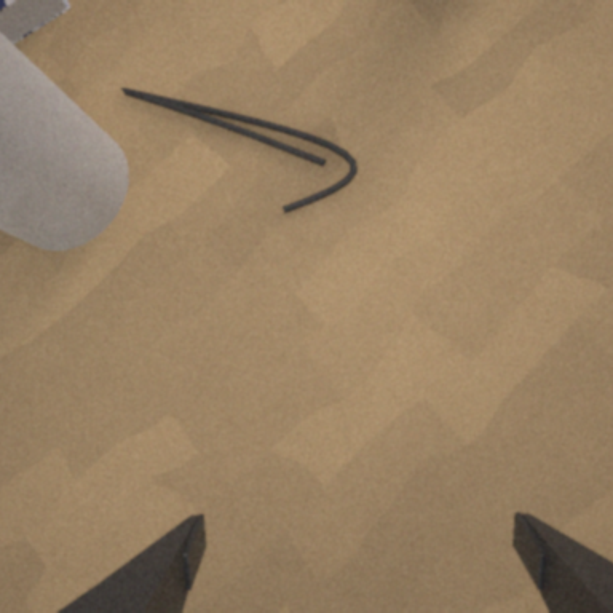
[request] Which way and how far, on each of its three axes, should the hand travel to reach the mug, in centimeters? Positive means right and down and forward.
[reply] (-16.7, -14.4, +8.6)
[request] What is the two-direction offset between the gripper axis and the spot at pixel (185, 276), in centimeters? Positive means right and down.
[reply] (-9.8, -7.0)
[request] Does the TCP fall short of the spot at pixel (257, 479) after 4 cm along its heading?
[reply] Yes
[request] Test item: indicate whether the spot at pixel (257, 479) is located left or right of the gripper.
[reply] left
